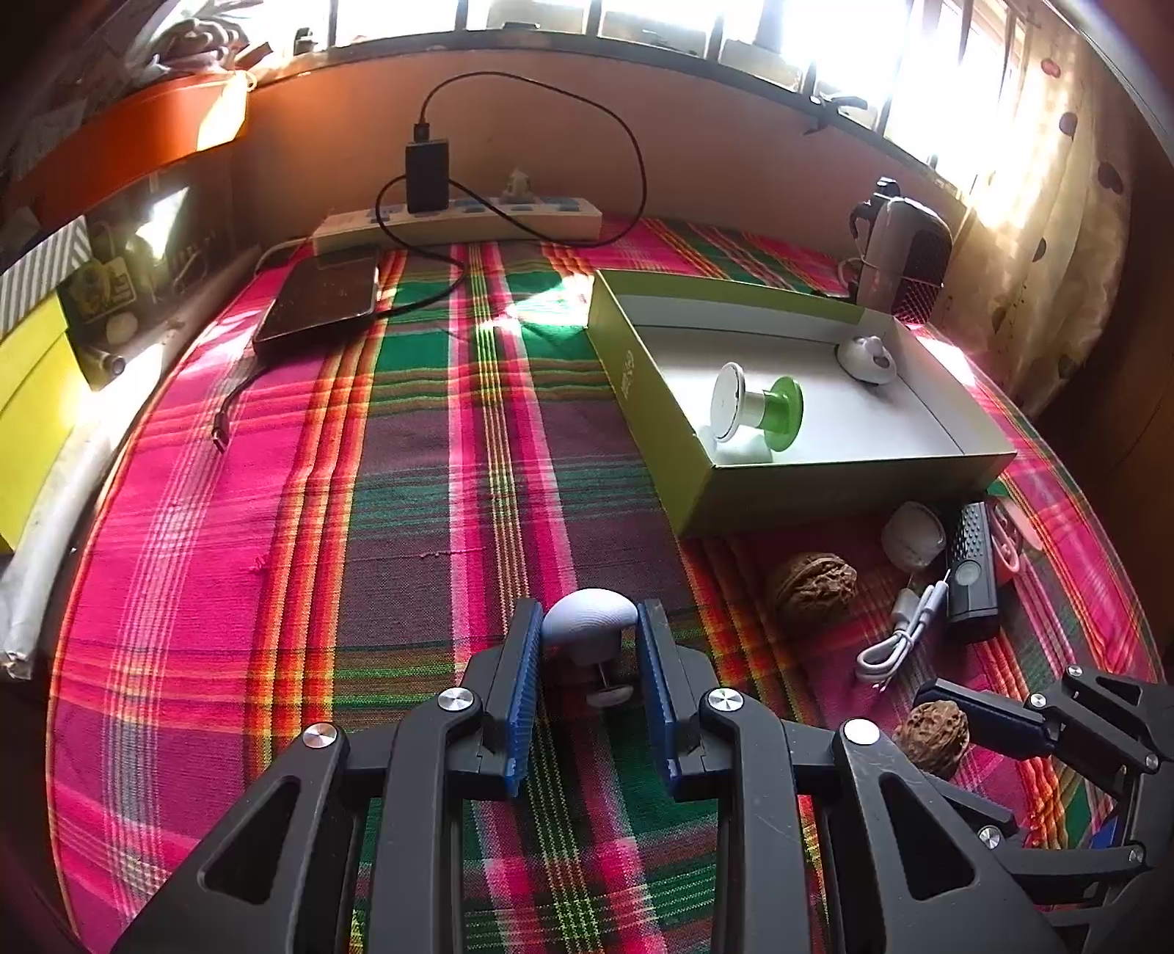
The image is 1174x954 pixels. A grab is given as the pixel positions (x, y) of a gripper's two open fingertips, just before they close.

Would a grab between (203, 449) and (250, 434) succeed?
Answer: Yes

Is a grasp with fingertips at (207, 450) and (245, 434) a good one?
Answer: Yes

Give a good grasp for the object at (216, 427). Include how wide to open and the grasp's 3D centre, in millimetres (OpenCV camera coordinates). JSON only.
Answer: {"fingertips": [[200, 453], [253, 429]], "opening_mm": 30, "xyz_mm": [-160, -25, 153]}

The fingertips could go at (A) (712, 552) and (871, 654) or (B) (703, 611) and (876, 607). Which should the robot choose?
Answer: B

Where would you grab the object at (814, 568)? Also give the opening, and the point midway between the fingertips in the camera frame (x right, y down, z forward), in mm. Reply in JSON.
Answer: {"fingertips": [[705, 602], [874, 608]], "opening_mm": 69, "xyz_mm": [70, 36, 135]}

